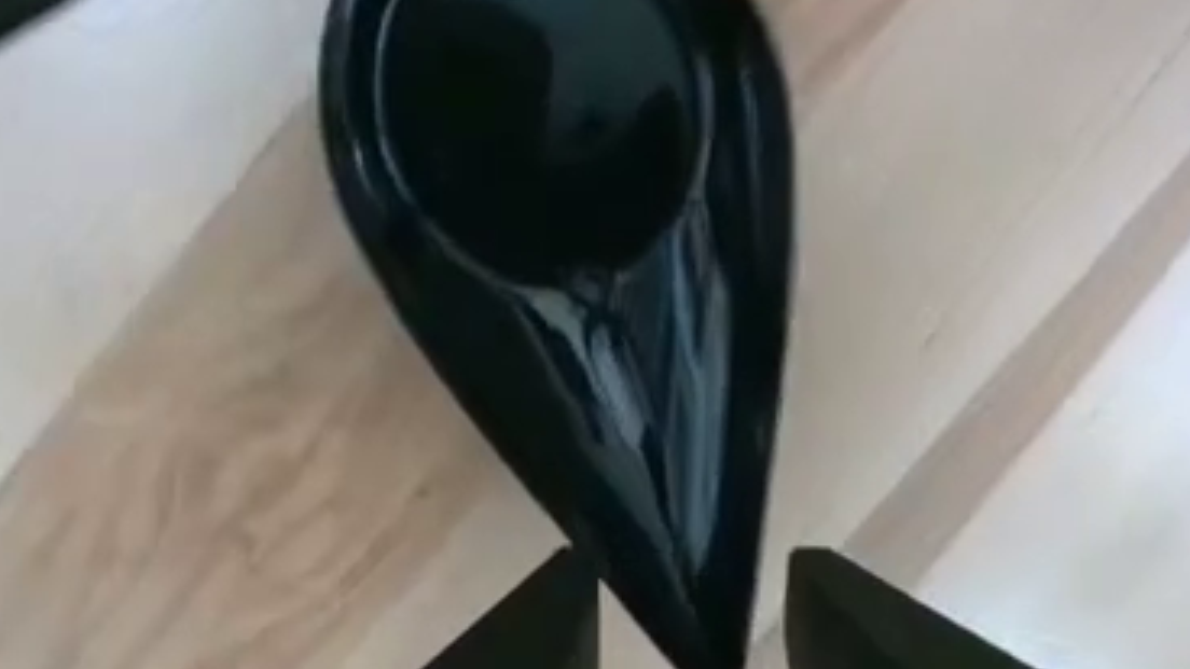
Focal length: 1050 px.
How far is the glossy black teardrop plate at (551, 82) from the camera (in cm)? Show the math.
True span ≈ 4.7 cm
Edges: (441, 371), (790, 179)
Span in pixels = √((790 - 441)² + (371 - 179)²) = 398 px
Distance from the camera = focal length × true span / span in pixels = 1050 × 4.7 / 398 = 12.4 cm
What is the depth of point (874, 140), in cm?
13.2
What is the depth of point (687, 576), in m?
0.119
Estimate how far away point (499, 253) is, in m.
0.115
